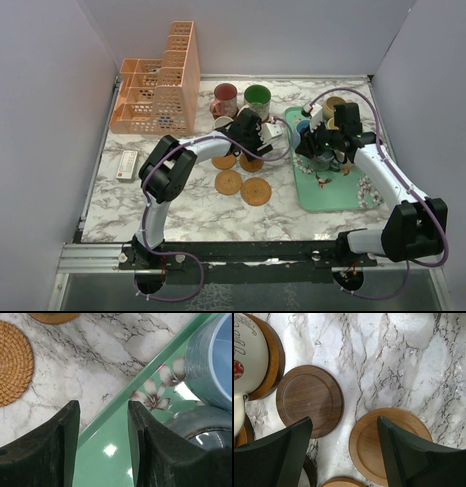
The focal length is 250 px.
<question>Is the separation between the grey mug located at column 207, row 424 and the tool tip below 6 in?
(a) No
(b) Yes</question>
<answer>b</answer>
